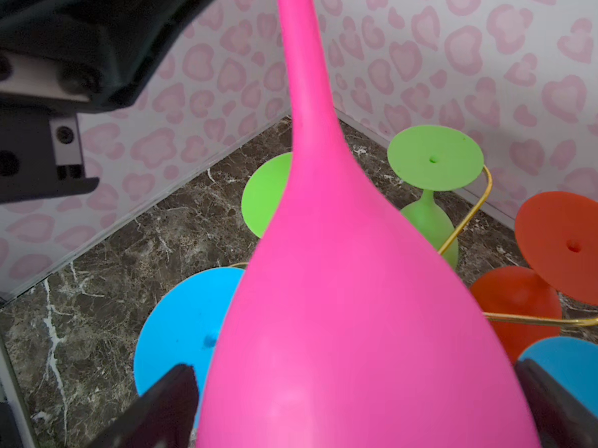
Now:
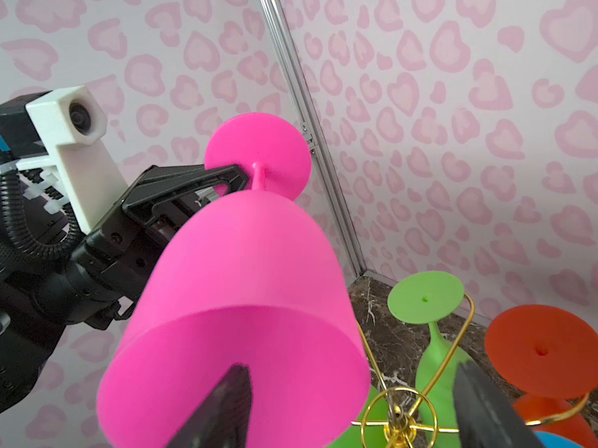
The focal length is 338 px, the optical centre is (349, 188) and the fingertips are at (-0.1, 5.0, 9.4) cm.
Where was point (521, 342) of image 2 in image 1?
[552, 232]
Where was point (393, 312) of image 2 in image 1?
[394, 168]
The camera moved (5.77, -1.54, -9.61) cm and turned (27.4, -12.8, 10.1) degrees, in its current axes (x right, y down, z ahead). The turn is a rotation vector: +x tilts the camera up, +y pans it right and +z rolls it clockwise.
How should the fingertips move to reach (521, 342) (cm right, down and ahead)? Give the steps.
Match in image 1: (552, 232)
Lens distortion: small
With the camera's turn undone = (552, 232) rotated by (-27.4, 12.8, -10.1) degrees = (757, 389)
Shift in x = 757 - 521 = 236 px
Pixels from centre = 757 - 349 = 408 px
Depth = (focal length · move right - pixels from centre · move ahead) / shift = (338 · 5.77 - 408 · (-9.61)) / 236 = (1950.26 - (-3920.88)) / 236 = 5871.14 / 236 = 24.9 cm
Right of the camera ≈ 12.7 cm
Down from the camera ≈ 10.6 cm
Offset = (right, down, depth) - fingertips = (12.7, 10.6, 24.9) - (-0.1, 5.0, 9.4) = (12.8, 5.6, 15.5) cm
Would closing now pinch that exact spot? no
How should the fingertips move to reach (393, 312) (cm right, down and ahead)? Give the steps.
Match in image 1: (394, 168)
Lens distortion: small
With the camera's turn undone = (394, 168) rotated by (-27.4, 12.8, -10.1) degrees = (494, 326)
Shift in x = 494 - 393 = 101 px
Pixels from centre = 494 - 349 = 145 px
Depth = (focal length · move right - pixels from centre · move ahead) / shift = (338 · 5.77 - 145 · (-9.61)) / 101 = (1950.26 - (-1393.45)) / 101 = 3343.71 / 101 = 33.1 cm
Right of the camera ≈ 4.3 cm
Down from the camera ≈ 11.3 cm
Offset = (right, down, depth) - fingertips = (4.3, 11.3, 33.1) - (-0.1, 5.0, 9.4) = (4.4, 6.3, 23.7) cm
Would closing now pinch that exact spot? no
